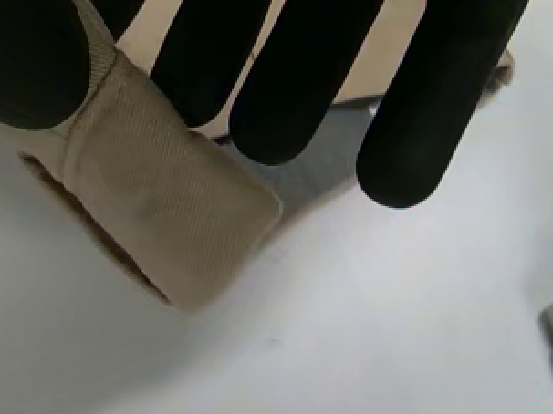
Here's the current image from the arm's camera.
- Range to the spot at <521, 132>?
(1) 16.3 in
(2) 32.0 in
- (1)
- Depth estimate for the spot at <250, 117>, please.
(1) 5.9 in
(2) 3.1 in
- (1)
- Which of the spot at <344, 201> or the spot at <532, 283> is the shorter distance from the camera?
(1) the spot at <532, 283>
(2) the spot at <344, 201>
- (2)
- how far apart the spot at <250, 117> and the spot at <521, 132>
(1) 5.4 in
(2) 11.8 in
(3) 8.0 in
- (2)
- Next, the distance between the spot at <513, 272> and the spot at <532, 283>.
- 0.5 in
